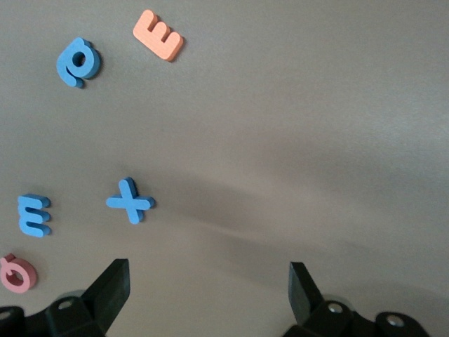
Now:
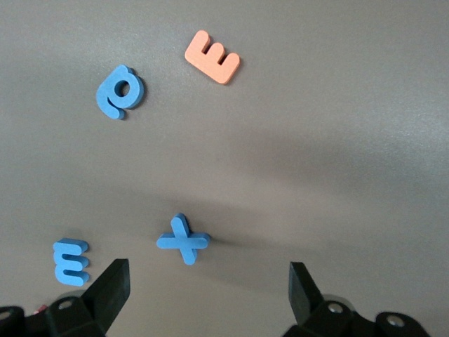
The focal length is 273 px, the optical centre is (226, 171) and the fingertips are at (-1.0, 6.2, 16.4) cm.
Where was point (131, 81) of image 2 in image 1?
[86, 53]
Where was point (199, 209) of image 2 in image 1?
[146, 175]
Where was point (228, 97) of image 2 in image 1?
[172, 73]
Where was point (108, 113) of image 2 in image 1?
[67, 81]
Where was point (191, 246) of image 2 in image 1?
[135, 206]
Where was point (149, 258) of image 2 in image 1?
[100, 216]
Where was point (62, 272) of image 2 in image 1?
[25, 224]
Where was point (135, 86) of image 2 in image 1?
[90, 57]
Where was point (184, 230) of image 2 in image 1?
[130, 192]
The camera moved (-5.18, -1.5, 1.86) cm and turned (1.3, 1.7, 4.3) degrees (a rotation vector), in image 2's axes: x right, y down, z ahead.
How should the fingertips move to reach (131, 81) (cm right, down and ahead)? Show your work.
Match in image 1: (86, 53)
Lens distortion: small
With the camera's turn undone = (86, 53) rotated by (-1.3, -1.7, -4.3) degrees = (69, 70)
Disparity in x = 69 - 131 = -62 px
Pixels from centre = 69 - 226 = -157 px
Depth = (focal length · move right - pixels from centre · move ahead) / disparity = (273 · (-5.18) - (-157) · 1.86) / (-62) = (-1414.14 - (-292.02)) / (-62) = -1122.12 / (-62) = 18.1 cm
Right of the camera = (x - centre x) · depth / focal length = (131 - 226) · 18.1 / 273 = -6.3 cm
Down from the camera = (y - centre y) · depth / focal length = (81 - 171) · 18.1 / 273 = -6.0 cm
From the fingertips = (right, down, depth) - fingertips = (-6.3, -6.0, 18.1) - (-1.0, 6.2, 16.4) = (-5.3, -12.2, 1.7) cm
Between the fingers? no
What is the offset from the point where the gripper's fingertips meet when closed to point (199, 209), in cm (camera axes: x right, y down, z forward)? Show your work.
Match in image 1: (146, 175)
Lens distortion: small
With the camera's turn undone = (146, 175) rotated by (-1.3, -1.7, -4.3) degrees = (138, 188)
Disparity in x = 138 - 199 = -61 px
Pixels from centre = 138 - 226 = -88 px
Depth = (focal length · move right - pixels from centre · move ahead) / disparity = (273 · (-5.18) - (-88) · 1.86) / (-61) = (-1414.14 - (-163.68)) / (-61) = -1250.46 / (-61) = 20.5 cm
Right of the camera = (x - centre x) · depth / focal length = (199 - 226) · 20.5 / 273 = -2.0 cm
Down from the camera = (y - centre y) · depth / focal length = (209 - 171) · 20.5 / 273 = 2.9 cm
From the fingertips = (right, down, depth) - fingertips = (-2.0, 2.9, 20.5) - (-1.0, 6.2, 16.4) = (-1.0, -3.3, 4.1) cm
Between the fingers? no
